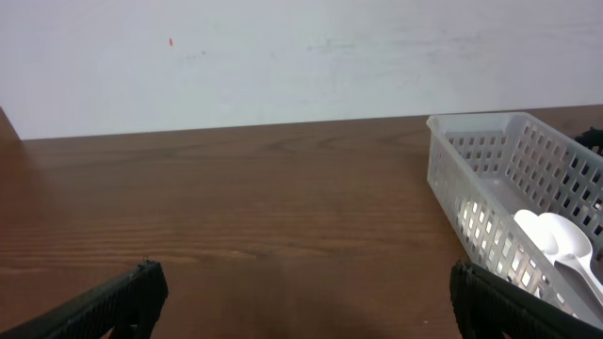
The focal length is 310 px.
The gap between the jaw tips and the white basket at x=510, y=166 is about 414 mm.
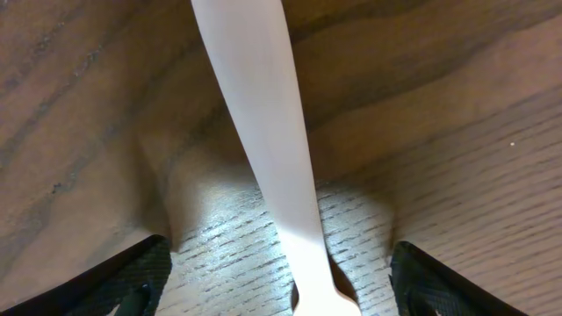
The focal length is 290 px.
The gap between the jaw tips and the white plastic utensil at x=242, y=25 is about 73 mm.
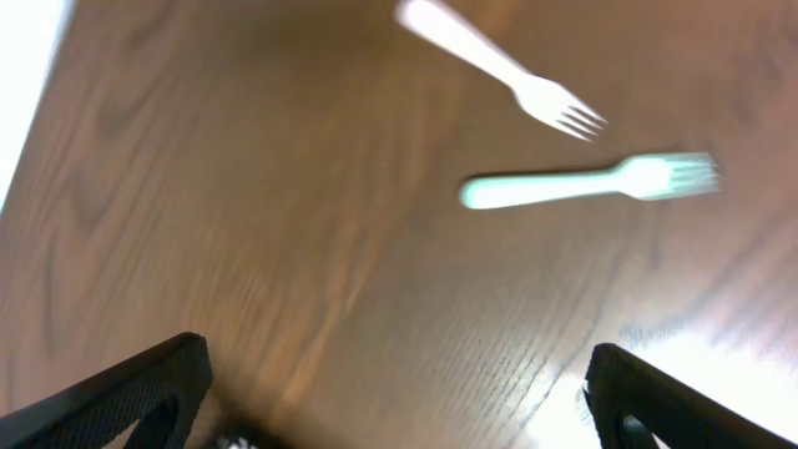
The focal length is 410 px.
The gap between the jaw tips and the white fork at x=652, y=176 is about 261 mm.
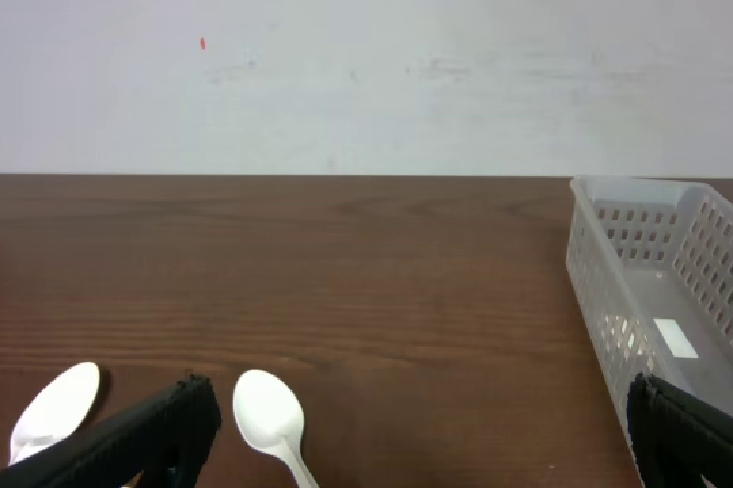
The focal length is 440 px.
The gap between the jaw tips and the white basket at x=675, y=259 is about 412 mm.
